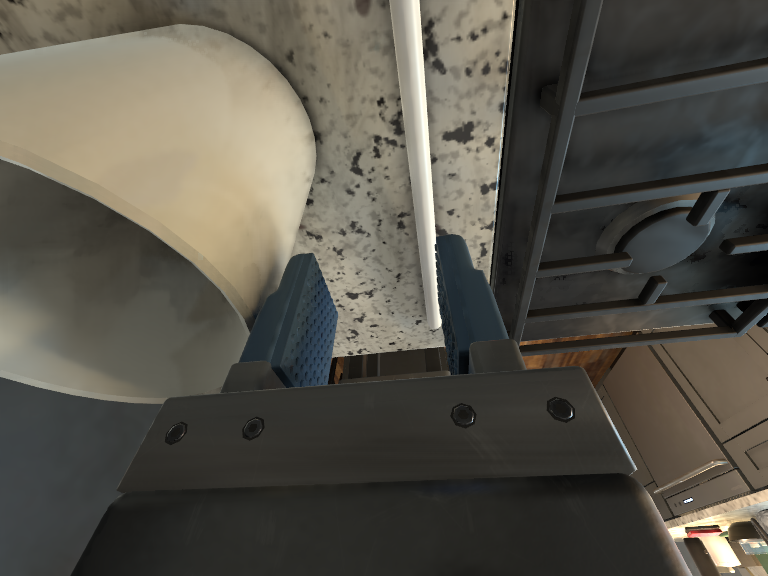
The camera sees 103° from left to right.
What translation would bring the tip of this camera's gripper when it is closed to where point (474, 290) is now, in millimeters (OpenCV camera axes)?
(28, 4, -40)

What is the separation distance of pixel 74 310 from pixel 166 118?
124 mm

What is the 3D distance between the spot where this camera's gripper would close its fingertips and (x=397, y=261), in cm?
16.7

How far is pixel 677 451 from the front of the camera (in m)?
1.53

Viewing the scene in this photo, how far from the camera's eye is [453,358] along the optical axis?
0.09 metres

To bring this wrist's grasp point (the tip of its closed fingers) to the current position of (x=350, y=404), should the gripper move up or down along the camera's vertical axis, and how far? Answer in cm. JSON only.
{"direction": "down", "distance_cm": 2.8}

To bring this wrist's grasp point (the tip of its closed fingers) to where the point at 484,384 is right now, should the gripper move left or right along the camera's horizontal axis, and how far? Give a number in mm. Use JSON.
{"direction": "right", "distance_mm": 22}

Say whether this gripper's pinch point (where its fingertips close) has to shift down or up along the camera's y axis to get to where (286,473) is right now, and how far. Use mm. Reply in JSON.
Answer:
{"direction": "down", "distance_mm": 38}

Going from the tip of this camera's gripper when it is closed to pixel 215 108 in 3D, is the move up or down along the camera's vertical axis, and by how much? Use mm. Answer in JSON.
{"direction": "up", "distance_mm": 65}

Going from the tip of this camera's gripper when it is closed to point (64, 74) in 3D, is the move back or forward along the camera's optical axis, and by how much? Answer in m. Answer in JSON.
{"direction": "back", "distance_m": 0.045}

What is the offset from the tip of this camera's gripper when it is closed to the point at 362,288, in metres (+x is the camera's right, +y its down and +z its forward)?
(-0.021, 0.004, 0.192)

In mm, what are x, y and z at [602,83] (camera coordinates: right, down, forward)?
(136, -127, 191)

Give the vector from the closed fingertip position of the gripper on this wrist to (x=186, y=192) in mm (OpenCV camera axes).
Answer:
(-55, -24, -44)

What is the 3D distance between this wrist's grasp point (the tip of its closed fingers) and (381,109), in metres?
0.13

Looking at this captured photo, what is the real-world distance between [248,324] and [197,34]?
154 mm

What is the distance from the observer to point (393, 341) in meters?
0.39

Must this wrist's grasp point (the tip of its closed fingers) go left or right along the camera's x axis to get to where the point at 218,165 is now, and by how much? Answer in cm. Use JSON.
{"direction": "left", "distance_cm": 5.5}

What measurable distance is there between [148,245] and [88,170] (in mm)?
153

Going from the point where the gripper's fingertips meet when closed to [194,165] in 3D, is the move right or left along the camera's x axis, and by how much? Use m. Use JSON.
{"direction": "left", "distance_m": 0.057}

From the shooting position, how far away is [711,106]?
0.20 m
